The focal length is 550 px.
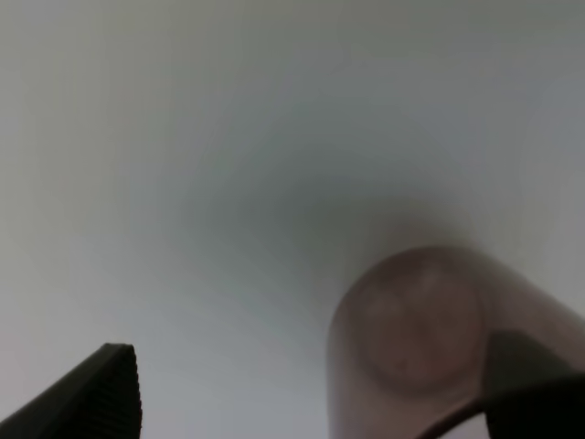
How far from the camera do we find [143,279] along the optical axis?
18.0 cm

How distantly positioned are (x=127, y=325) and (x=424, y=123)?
11.5cm

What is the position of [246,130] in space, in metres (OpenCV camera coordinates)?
(-0.014, -0.027, 0.172)

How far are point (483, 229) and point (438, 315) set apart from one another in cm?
3.1

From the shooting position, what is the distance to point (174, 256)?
17.9 centimetres

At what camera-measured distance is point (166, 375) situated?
18.6 centimetres

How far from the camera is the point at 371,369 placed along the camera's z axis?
18.4 cm

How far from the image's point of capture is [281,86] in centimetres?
16.9

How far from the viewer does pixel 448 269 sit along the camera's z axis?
17.9 cm

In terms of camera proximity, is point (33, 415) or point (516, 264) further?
point (516, 264)

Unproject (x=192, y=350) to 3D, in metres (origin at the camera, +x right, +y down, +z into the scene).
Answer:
(-0.033, 0.044, 0.184)

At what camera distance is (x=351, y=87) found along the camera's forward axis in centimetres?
16.9

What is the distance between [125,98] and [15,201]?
1.89 inches

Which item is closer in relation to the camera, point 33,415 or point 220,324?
point 33,415

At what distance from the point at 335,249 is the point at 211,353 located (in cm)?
5.4

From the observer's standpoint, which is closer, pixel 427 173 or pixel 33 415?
pixel 33 415

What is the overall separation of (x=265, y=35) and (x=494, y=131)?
75 millimetres

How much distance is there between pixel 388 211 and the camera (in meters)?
0.176

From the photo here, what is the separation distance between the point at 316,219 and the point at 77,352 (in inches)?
3.54

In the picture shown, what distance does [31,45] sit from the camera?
167 millimetres

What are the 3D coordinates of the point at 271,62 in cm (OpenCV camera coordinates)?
(-0.7, -4.7, 16.8)
